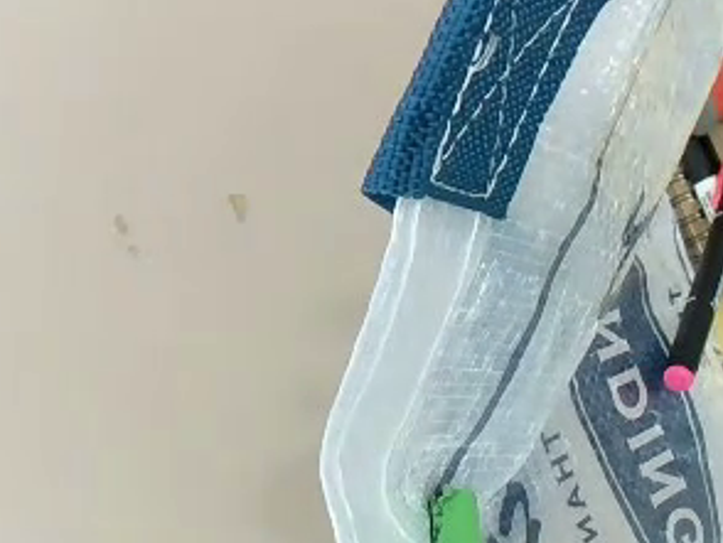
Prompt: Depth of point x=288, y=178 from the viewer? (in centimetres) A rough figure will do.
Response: 39

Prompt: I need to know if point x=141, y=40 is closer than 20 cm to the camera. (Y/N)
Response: N

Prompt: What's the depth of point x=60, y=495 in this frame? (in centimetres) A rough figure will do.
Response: 40

